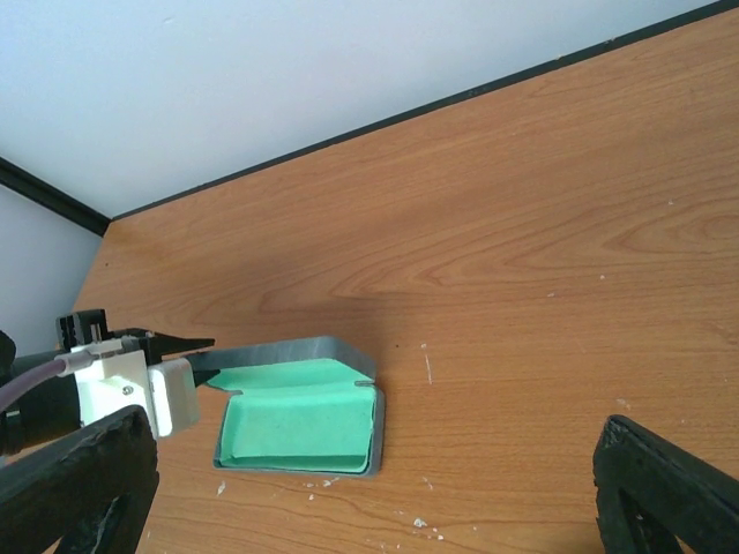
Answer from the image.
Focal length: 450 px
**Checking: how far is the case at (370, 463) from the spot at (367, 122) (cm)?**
approx 38.4 centimetres

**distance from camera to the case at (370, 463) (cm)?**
It's 32.3 centimetres away.

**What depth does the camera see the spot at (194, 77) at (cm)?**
I'd estimate 50.9 centimetres.

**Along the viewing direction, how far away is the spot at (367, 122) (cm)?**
It's roughly 54.0 centimetres from the lens.

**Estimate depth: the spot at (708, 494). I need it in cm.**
It's about 6.2 centimetres away.

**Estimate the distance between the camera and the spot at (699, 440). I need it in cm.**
It's about 24.4 centimetres away.

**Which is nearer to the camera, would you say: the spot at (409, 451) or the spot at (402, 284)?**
The spot at (409, 451) is closest.

